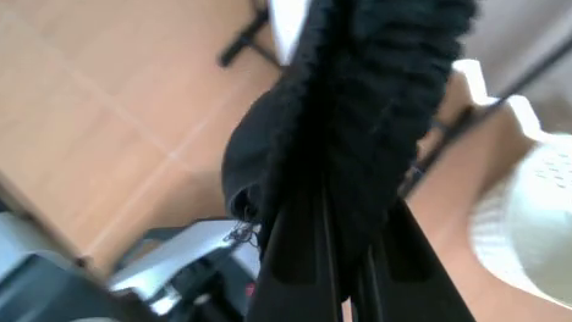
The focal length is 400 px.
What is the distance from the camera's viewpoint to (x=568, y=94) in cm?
106.7

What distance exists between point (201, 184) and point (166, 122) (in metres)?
0.25

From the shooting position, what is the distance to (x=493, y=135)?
1280 millimetres

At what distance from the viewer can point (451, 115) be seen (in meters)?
1.30

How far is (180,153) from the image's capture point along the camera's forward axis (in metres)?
1.35

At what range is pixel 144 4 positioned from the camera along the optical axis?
1488 millimetres

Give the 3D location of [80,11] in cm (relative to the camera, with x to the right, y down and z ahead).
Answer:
(-74.5, -54.2, 149.7)

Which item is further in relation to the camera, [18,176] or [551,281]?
[18,176]

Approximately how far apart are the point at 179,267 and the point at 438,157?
83.4cm

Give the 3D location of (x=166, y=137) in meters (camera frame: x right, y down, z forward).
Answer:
(-0.399, -0.079, 1.369)

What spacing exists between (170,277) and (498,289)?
96.3cm

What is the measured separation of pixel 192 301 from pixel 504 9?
1.10 m

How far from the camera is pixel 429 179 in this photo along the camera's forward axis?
126.0 cm

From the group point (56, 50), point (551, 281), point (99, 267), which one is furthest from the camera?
point (56, 50)

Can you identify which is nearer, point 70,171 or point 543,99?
point 543,99

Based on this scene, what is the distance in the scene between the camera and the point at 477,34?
45.41 inches

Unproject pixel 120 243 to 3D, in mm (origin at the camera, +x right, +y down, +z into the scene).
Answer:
(-529, 266, 1293)

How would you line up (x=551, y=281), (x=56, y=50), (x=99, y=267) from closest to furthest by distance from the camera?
(x=551, y=281), (x=99, y=267), (x=56, y=50)

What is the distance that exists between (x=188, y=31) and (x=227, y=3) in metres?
0.17

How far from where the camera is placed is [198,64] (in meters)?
1.42

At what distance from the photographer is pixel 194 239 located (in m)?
1.02

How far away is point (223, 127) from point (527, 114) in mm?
1015

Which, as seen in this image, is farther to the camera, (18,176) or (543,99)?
(18,176)
